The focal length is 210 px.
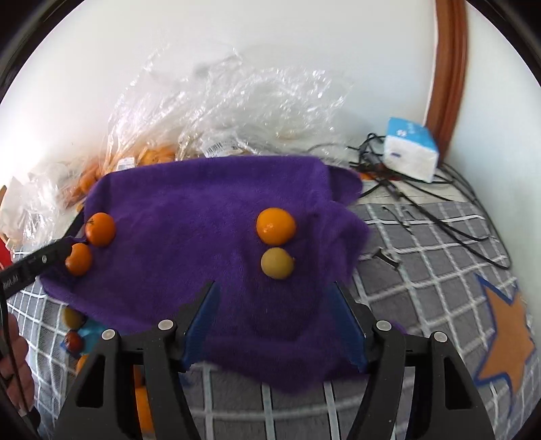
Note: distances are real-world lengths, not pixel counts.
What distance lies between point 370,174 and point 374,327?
0.26 m

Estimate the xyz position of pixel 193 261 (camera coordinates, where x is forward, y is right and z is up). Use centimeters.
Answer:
(17.9, -7.4, -2.9)

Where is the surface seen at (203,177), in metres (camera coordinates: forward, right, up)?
(0.247, -0.090, 0.066)

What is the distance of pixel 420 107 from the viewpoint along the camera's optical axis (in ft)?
1.06

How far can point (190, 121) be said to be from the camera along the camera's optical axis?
0.959 ft

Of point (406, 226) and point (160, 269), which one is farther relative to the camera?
point (406, 226)

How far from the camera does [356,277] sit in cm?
16.4

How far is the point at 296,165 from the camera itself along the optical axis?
0.23 metres

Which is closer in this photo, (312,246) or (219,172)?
(312,246)

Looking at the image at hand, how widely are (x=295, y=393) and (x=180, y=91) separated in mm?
410

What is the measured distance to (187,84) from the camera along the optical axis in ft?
0.85

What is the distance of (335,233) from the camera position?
15.1cm

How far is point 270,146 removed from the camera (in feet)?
0.88

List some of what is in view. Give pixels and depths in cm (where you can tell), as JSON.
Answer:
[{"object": "white wall", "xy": [50, 135]}, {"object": "grey blanket", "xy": [440, 257], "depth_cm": 17.0}]

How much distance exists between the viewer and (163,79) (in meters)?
0.23

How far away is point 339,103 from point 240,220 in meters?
0.24

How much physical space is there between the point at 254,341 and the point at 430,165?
0.32 m

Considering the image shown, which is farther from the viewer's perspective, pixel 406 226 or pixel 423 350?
pixel 406 226
